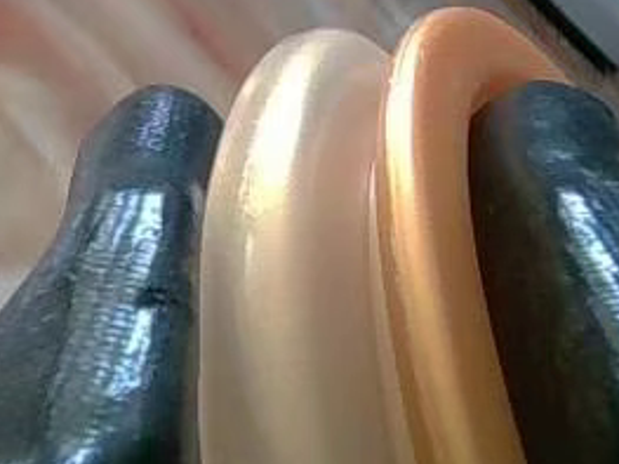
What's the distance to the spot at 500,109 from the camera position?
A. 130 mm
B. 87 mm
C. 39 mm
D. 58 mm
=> B.
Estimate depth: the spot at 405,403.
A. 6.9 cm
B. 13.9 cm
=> A.
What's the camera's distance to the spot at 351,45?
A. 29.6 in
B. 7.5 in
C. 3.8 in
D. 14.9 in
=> C.
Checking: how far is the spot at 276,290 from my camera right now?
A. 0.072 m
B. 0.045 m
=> A.
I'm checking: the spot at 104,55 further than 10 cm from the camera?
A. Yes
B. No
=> A.
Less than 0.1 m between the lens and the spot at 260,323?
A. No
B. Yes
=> B.
